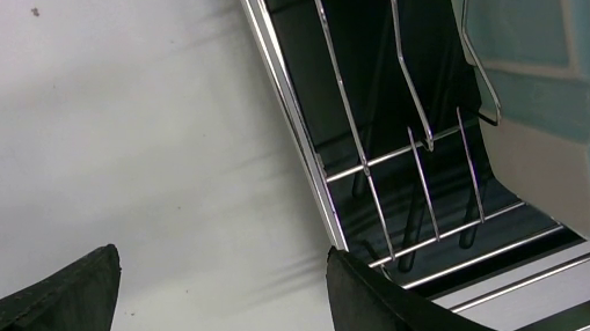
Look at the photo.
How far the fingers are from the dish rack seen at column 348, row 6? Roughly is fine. 0.19 meters
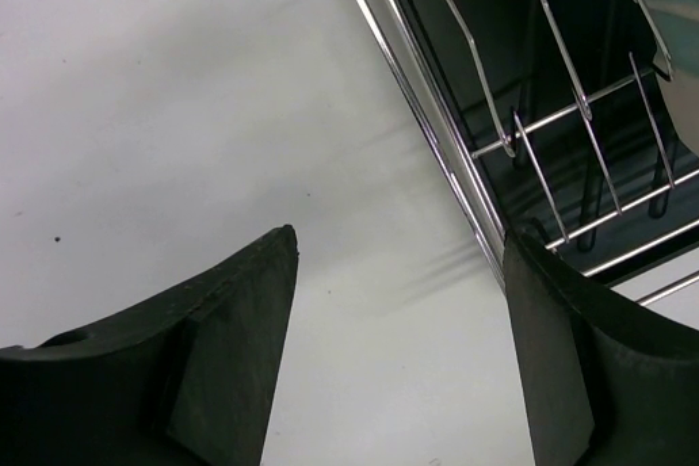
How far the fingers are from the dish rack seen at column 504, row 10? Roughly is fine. 0.16 meters
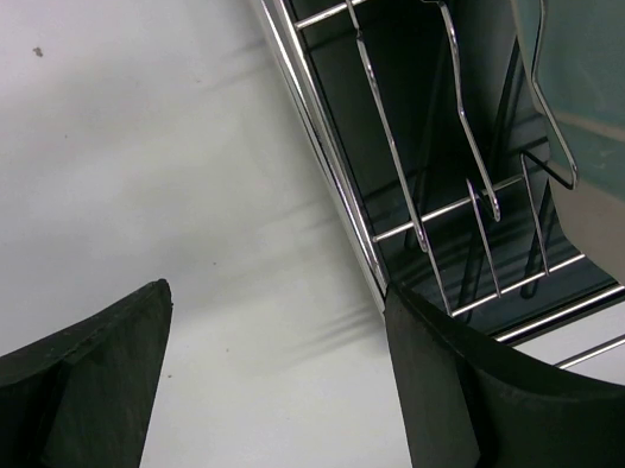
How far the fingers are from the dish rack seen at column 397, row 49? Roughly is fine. 0.16 meters
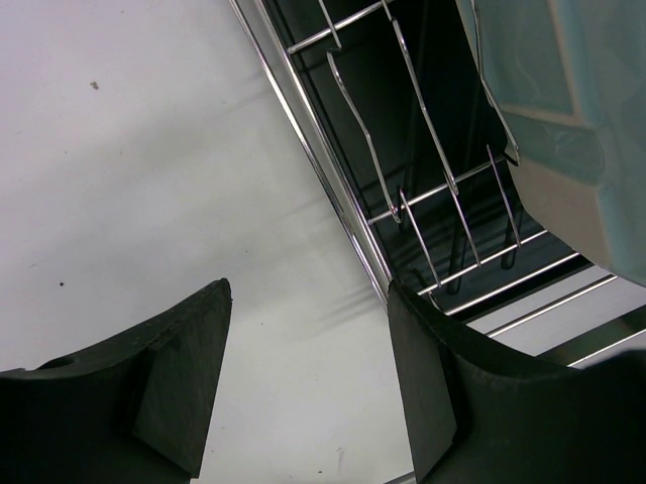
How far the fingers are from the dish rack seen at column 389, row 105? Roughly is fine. 0.16 meters
